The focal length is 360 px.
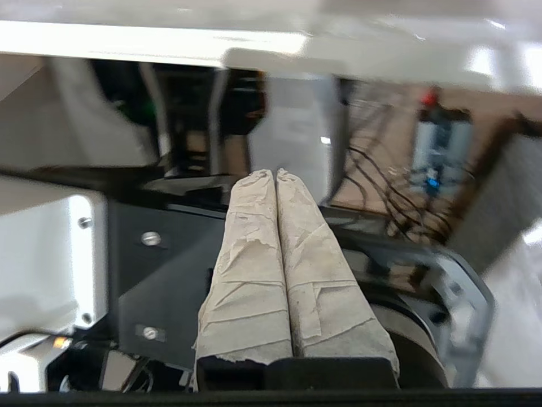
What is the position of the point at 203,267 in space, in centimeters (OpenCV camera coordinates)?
(-5.5, 5.1, 28.7)

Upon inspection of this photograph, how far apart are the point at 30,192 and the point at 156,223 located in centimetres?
11.7

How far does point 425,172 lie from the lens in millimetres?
915

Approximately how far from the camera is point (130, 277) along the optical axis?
310 mm

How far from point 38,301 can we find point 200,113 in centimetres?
52.6

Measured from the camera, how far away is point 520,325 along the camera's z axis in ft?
1.802

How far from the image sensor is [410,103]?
0.873 m

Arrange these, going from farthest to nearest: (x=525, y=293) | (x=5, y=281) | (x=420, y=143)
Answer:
1. (x=420, y=143)
2. (x=525, y=293)
3. (x=5, y=281)

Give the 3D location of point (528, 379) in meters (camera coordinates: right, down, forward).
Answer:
(0.349, 0.239, 0.514)

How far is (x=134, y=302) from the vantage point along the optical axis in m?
0.313

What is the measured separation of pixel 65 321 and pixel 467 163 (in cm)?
87.9

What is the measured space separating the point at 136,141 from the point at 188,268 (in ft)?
1.792

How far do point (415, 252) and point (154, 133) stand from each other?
0.642m

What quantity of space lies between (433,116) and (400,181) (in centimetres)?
17.7

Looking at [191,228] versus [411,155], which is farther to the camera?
[411,155]

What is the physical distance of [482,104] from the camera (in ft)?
2.730

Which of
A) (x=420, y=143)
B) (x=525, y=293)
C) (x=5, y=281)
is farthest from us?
(x=420, y=143)

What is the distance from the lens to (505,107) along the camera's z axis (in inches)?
32.62

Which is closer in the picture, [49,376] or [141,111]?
[49,376]

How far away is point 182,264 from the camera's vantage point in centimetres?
29.2

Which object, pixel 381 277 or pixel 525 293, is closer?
pixel 381 277

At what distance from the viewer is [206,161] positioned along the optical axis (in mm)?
784

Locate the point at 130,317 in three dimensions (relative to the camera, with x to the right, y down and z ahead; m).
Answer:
(-0.129, 0.104, 0.319)
